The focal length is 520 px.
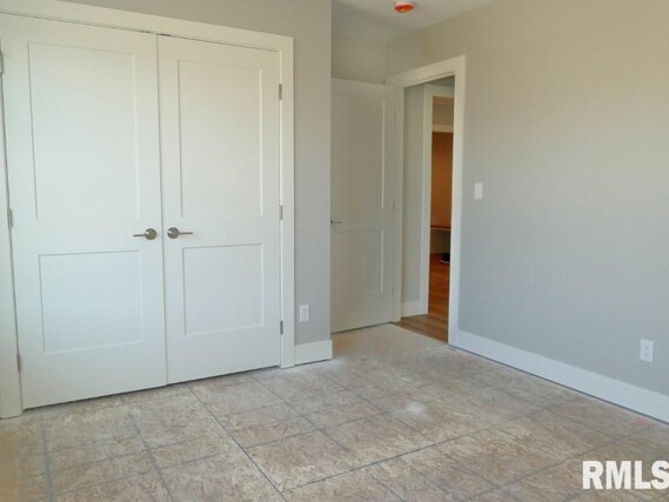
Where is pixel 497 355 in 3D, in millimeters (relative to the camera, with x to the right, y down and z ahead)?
(1143, 732, 3653)

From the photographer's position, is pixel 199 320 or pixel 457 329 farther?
pixel 457 329

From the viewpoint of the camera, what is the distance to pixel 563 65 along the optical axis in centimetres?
312

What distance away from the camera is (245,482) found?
212 centimetres

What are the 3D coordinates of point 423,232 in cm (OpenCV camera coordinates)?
(83, -18, 486)

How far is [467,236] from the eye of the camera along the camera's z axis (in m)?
3.84

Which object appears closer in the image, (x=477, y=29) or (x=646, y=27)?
(x=646, y=27)

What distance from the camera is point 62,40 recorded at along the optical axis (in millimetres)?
2669

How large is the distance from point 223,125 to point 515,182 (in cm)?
192

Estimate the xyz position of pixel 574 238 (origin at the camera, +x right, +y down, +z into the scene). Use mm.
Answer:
(1425, -77, 3107)

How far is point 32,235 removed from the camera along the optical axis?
8.80 feet

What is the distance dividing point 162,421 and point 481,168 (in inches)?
103

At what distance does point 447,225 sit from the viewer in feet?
29.0

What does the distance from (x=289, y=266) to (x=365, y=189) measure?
1240 mm

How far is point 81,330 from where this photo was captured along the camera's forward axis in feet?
9.37

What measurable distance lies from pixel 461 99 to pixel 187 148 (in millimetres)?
2005

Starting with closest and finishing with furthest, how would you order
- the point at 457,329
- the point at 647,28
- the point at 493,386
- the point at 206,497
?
the point at 206,497
the point at 647,28
the point at 493,386
the point at 457,329

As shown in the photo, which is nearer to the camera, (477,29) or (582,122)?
(582,122)

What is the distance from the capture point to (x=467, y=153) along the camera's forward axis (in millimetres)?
3789

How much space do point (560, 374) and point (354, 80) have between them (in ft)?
9.01

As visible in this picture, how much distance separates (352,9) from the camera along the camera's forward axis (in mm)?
3806

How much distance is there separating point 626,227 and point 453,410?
1366 millimetres

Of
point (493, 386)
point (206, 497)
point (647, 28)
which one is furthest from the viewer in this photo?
point (493, 386)
